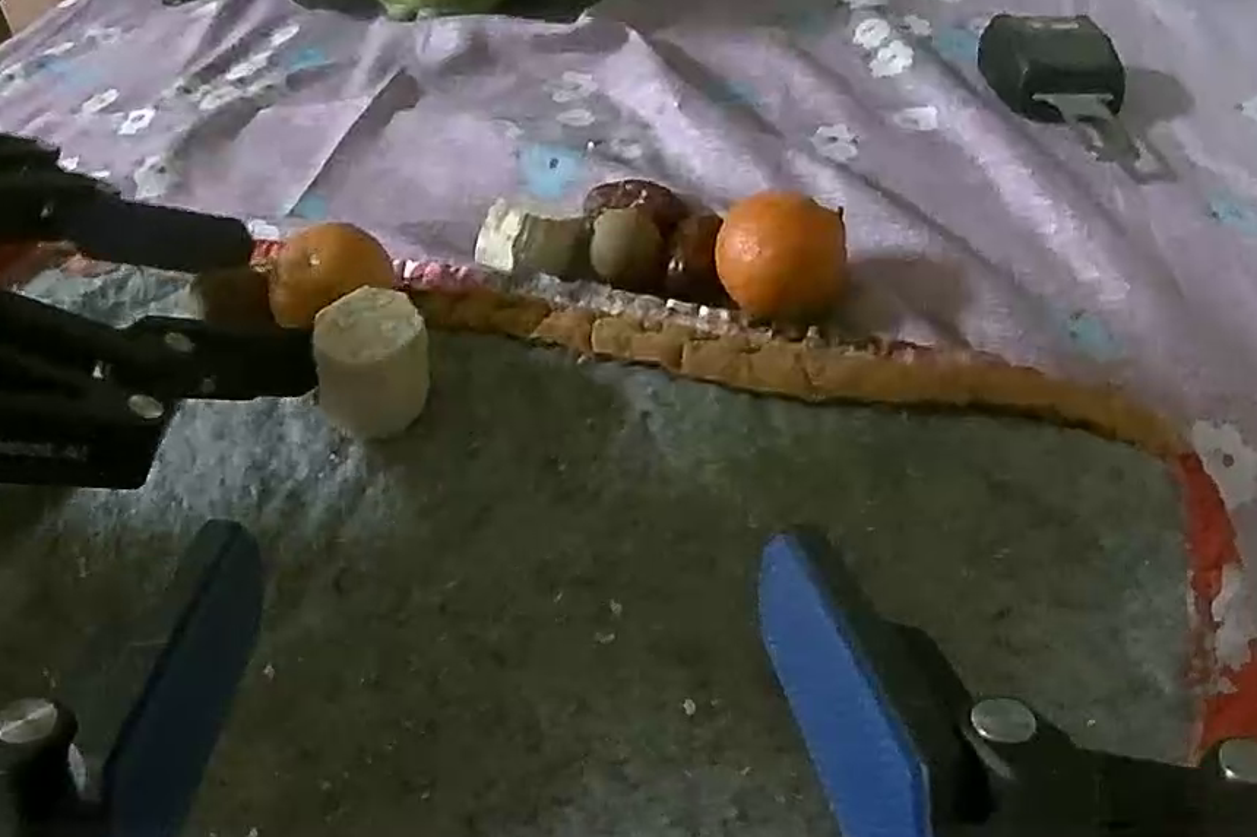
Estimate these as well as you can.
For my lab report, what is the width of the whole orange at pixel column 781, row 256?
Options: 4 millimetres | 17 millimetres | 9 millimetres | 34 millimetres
34 millimetres
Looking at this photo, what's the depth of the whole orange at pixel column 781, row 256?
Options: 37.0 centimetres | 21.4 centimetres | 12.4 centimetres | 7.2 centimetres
21.4 centimetres
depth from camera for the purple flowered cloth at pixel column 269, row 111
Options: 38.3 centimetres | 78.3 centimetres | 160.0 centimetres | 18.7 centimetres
38.3 centimetres
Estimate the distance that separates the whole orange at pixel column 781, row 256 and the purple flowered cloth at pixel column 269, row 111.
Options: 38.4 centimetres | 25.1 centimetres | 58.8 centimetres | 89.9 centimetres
25.1 centimetres
